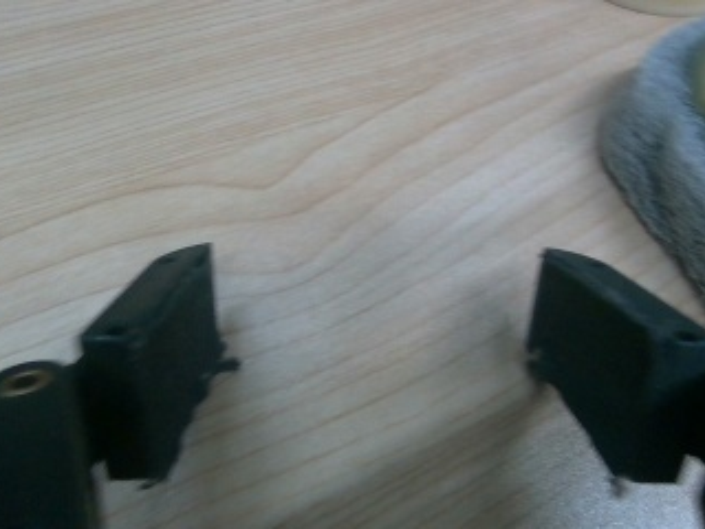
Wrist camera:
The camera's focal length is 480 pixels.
depth at pixel <595, 153>:
13.5 centimetres.
depth at the grey mat at <684, 208>:
11.2 centimetres.
depth at pixel <626, 56>:
15.4 centimetres.
depth at pixel <49, 230>:
11.5 centimetres.
depth at pixel <115, 91>:
13.7 centimetres.
